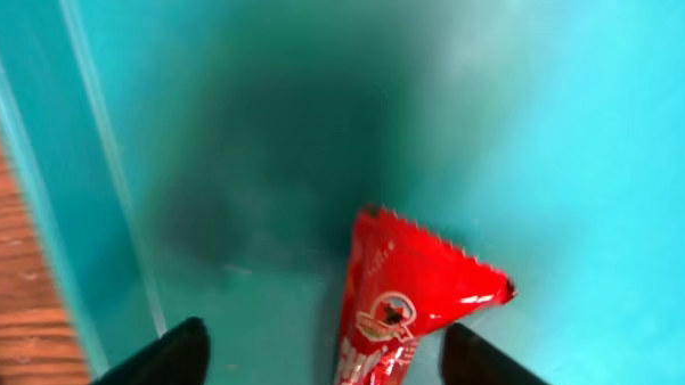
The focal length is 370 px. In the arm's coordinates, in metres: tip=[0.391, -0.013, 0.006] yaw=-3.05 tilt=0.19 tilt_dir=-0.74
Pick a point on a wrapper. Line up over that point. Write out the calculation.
Wrapper: pixel (404, 302)
Spot straight below the gripper: (329, 306)
Offset right in the picture ≈ 0.019 m
Offset up in the picture ≈ 0.019 m
Picture right, in the arm's axes = (cos(yaw), sin(yaw)) = (cos(-3.05), sin(-3.05)) = (-0.996, -0.091)
Picture up, in the arm's axes = (-sin(yaw), cos(yaw)) = (0.091, -0.996)
Move = offset right · picture right + offset up · picture up = 0.019 · (-0.996, -0.091) + 0.019 · (0.091, -0.996) = (-0.017, -0.021) m
New position = tip + move = (0.391, -0.013) + (-0.017, -0.021) = (0.374, -0.034) m
Distance to move = √((-0.017)² + (-0.021)²) = 0.027 m
Lined up already (within 0.02 m)? 0.027 ≥ 0.02, so no
